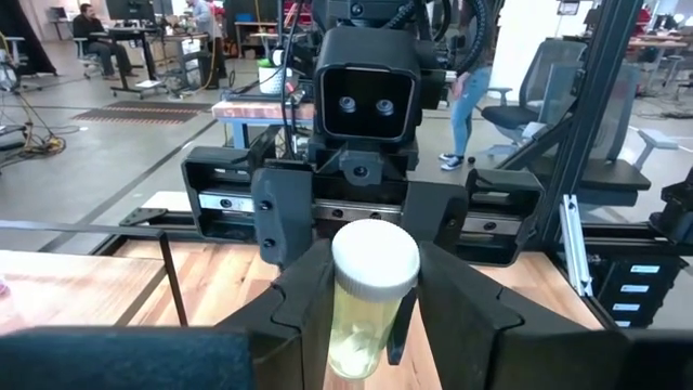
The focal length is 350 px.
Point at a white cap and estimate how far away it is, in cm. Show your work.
Pixel: (374, 247)
Opposite edges: (375, 220), (375, 301)
Size in pixels = 301 - 220 = 81 px
Real size ≈ 2.5 cm
Depth = focal length × real size / size in pixels = 350 × 2.5 / 81 = 10.8 cm
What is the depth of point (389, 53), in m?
0.14
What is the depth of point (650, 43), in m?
5.00
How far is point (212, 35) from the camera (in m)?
5.13
